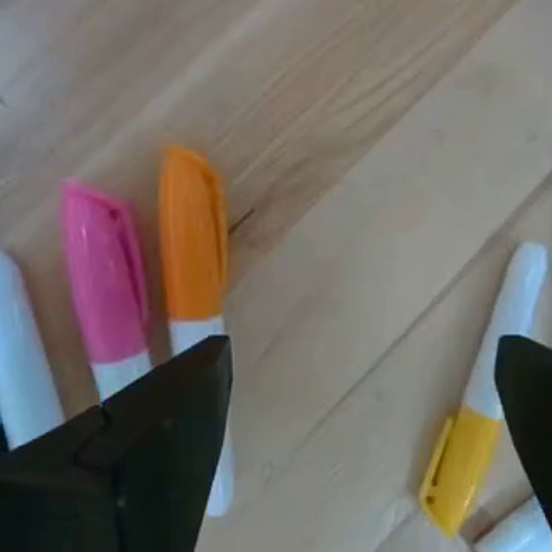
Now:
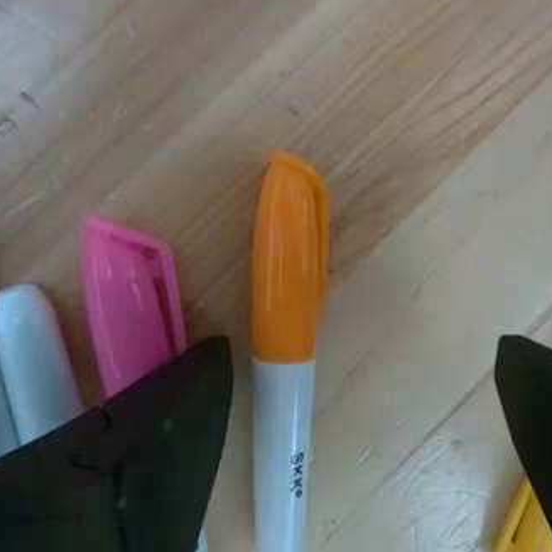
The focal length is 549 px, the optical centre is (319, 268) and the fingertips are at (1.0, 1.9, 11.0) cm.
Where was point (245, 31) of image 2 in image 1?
[177, 45]
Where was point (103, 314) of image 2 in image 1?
[80, 264]
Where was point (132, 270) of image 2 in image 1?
[103, 227]
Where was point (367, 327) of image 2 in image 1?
[291, 291]
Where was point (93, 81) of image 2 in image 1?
[52, 86]
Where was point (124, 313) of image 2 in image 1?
[97, 263]
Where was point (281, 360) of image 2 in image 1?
[188, 318]
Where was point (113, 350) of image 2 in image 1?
[89, 296]
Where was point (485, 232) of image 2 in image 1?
[393, 210]
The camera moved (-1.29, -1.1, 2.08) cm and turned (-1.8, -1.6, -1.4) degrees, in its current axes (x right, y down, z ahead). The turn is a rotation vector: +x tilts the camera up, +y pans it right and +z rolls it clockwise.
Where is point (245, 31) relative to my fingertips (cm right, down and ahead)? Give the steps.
Match in image 1: (177, 45)
Lens distortion: small
Without the rotation = (177, 45) rotated by (1.8, 1.6, 1.4) degrees = (197, 23)
Shift in x = 197 − 245 = -48 px
Pixels from centre = 197 − 319 = -122 px
Depth = (focal length × move right − pixels from centre × move ahead) / shift = (549 × (-1.29) − (-122) × 2.08) / (-48) = (-708.21 − (-253.76)) / (-48) = -454.45 / (-48) = 9.5 cm
Right of the camera = (x − centre x) × depth / focal length = (245 − 319) × 9.5 / 549 = -1.3 cm
Down from the camera = (y − centre y) × depth / focal length = (31 − 268) × 9.5 / 549 = -4.1 cm
Offset = (right, down, depth) − fingertips = (-1.3, -4.1, 9.5) − (1.0, 1.9, 11.0) = (-2.3, -6.0, -1.5) cm
Between the fingers? no
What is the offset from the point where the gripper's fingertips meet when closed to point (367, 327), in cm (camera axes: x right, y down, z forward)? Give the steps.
Match in image 1: (291, 291)
Lens distortion: small
Without the rotation = (291, 291) rotated by (1.8, 1.6, 1.4) degrees = (306, 273)
Shift in x = 306 − 367 = -61 px
Pixels from centre = 306 − 319 = -13 px
Depth = (focal length × move right − pixels from centre × move ahead) / shift = (549 × (-1.29) − (-13) × 2.08) / (-61) = (-708.21 − (-27.04)) / (-61) = -681.17 / (-61) = 11.2 cm
Right of the camera = (x − centre x) × depth / focal length = (367 − 319) × 11.2 / 549 = 1.0 cm
Down from the camera = (y − centre y) × depth / focal length = (327 − 268) × 11.2 / 549 = 1.2 cm
Offset = (right, down, depth) − fingertips = (1.0, 1.2, 11.2) − (1.0, 1.9, 11.0) = (0.0, -0.7, 0.2) cm
Between the fingers? yes
